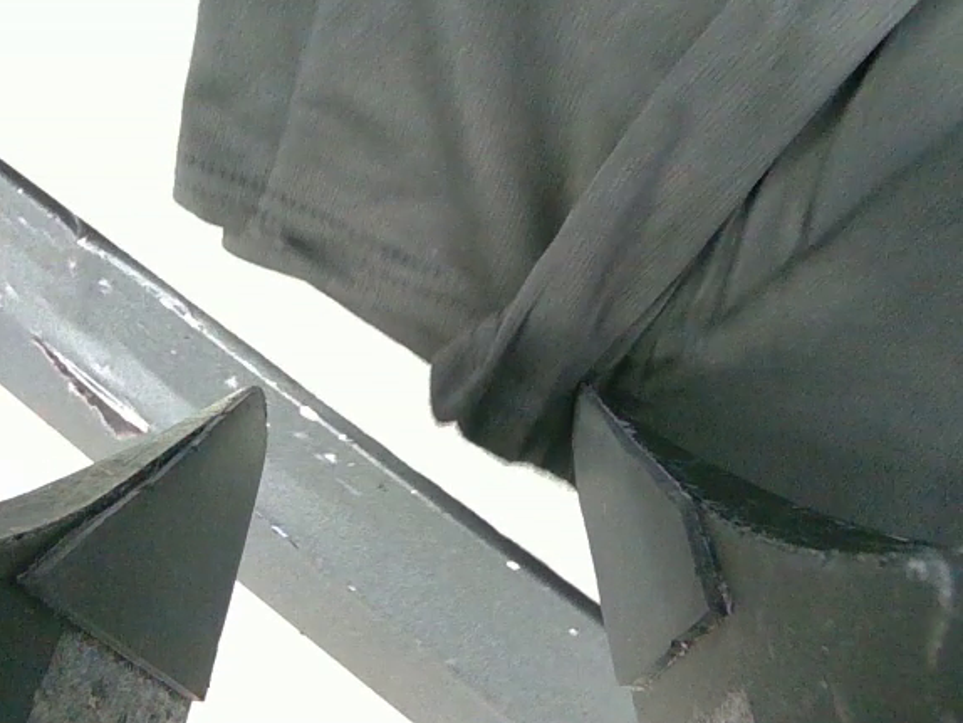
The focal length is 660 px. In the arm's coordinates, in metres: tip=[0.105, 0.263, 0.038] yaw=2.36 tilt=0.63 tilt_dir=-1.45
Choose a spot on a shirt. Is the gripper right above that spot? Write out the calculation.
Shirt: at (561, 124)
Where the gripper would land: (439, 381)
Offset right in the picture ≈ 0.019 m
Offset up in the picture ≈ 0.059 m
Picture right, in the arm's axes = (cos(yaw), sin(yaw)) = (cos(2.36), sin(2.36)) = (-0.710, 0.704)
Picture up, in the arm's axes = (-sin(yaw), cos(yaw)) = (-0.704, -0.710)
Move = offset right × picture right + offset up × picture up = 0.019 × (-0.710, 0.704) + 0.059 × (-0.704, -0.710) = (-0.055, -0.029) m
Target = tip + move = (0.105, 0.263) + (-0.055, -0.029) = (0.050, 0.234) m
Distance to move = √((-0.055)² + (-0.029)²) = 0.062 m
Lined up (within 0.02 m)? 0.062 ≥ 0.02, so no
